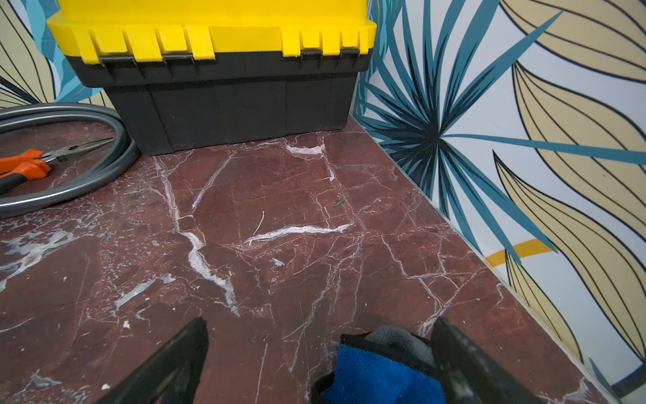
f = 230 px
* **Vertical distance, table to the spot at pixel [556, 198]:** 7.4 cm.
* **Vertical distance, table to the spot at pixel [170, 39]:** 14.6 cm.
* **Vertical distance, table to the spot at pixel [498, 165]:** 6.5 cm.
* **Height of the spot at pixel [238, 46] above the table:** 13.7 cm.
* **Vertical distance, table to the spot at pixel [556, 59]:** 17.2 cm.
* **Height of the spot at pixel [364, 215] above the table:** 0.0 cm.
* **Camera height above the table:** 22.7 cm.
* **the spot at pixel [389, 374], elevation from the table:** 4.1 cm.
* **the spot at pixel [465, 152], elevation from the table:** 5.2 cm.
